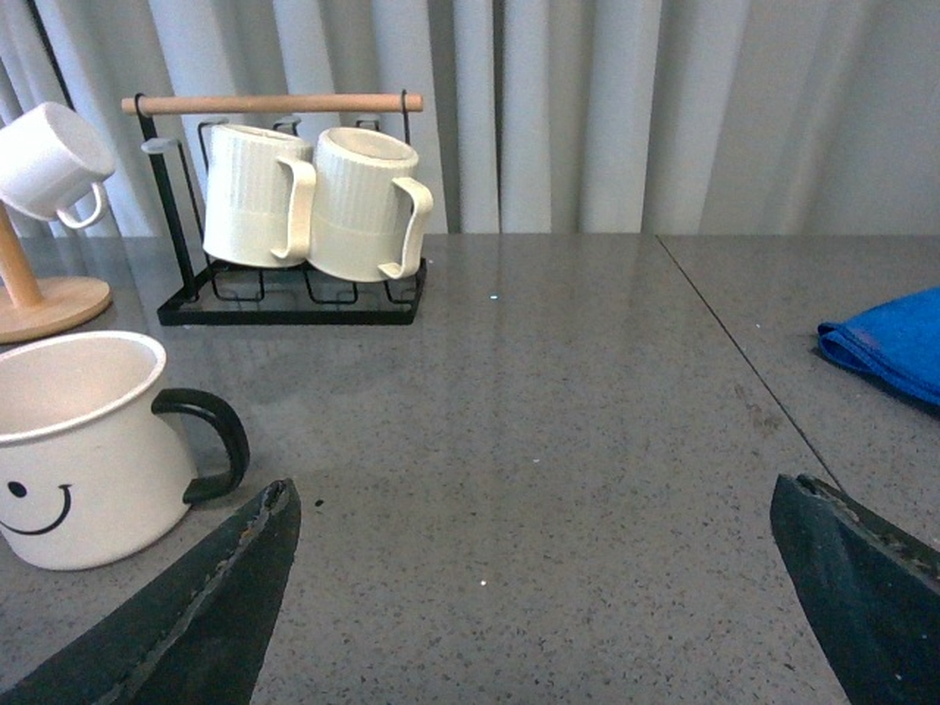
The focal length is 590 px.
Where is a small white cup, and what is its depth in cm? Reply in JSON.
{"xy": [259, 191], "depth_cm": 44.2}
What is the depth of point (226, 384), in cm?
42.8
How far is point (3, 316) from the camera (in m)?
0.514
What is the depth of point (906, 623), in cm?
7.2
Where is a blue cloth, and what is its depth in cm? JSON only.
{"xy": [889, 341], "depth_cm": 41.6}
